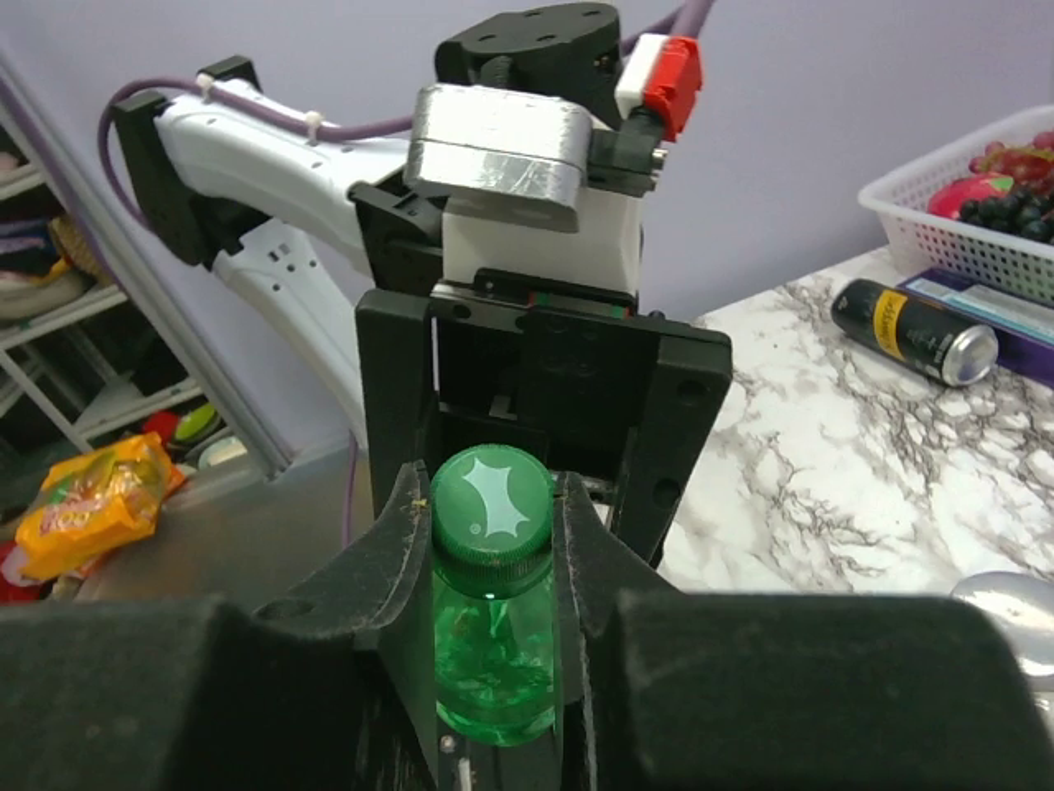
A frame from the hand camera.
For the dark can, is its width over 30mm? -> Yes.
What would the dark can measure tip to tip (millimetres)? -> 149
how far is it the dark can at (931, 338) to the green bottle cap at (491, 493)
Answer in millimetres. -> 551
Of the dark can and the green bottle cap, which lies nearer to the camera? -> green bottle cap
